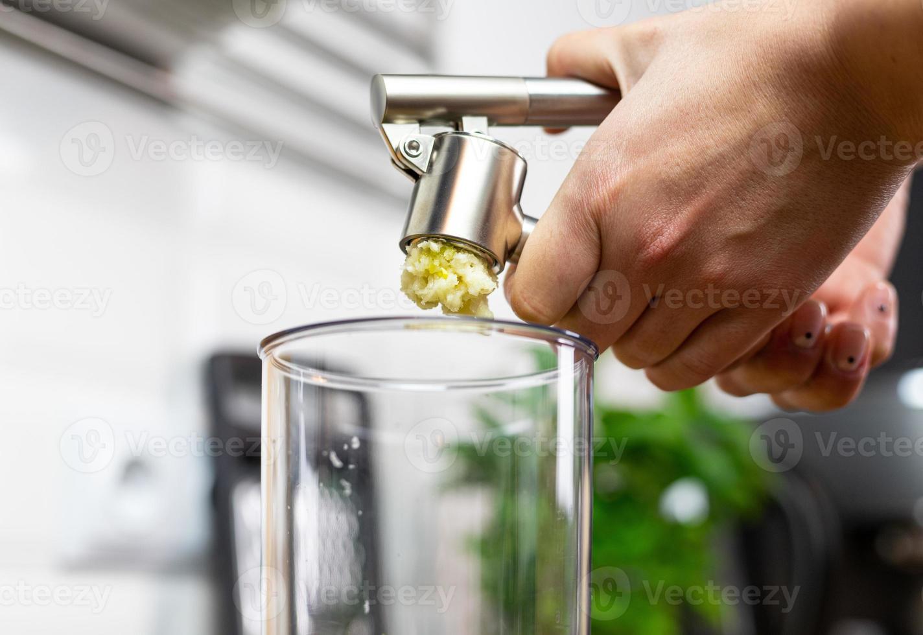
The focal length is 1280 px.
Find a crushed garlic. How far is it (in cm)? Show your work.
Position in the image: (448, 278)
Edges: (404, 261), (487, 295)
Span in the image = sqrt((487 - 404)^2 + (295 - 261)^2) = 90 px
True span: about 2.5 cm
Distance = focal length * true span / span in the image = 1280 * 2.5 / 90 = 35.6 cm
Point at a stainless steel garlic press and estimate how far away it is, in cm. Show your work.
Position in the image: (470, 152)
Edges: (400, 243), (583, 80)
Span in the image = sqrt((583 - 400)^2 + (243 - 80)^2) = 245 px
True span: about 7.1 cm
Distance = focal length * true span / span in the image = 1280 * 7.1 / 245 = 37.1 cm
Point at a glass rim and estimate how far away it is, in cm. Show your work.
Position in the image: (411, 321)
Edges: (259, 343), (592, 341)
Span in the image = sqrt((592 - 259)^2 + (343 - 341)^2) = 333 px
True span: about 8.1 cm
Distance = focal length * true span / span in the image = 1280 * 8.1 / 333 = 31.1 cm
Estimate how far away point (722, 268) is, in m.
0.37
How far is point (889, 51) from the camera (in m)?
0.33
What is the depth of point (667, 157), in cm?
35.3
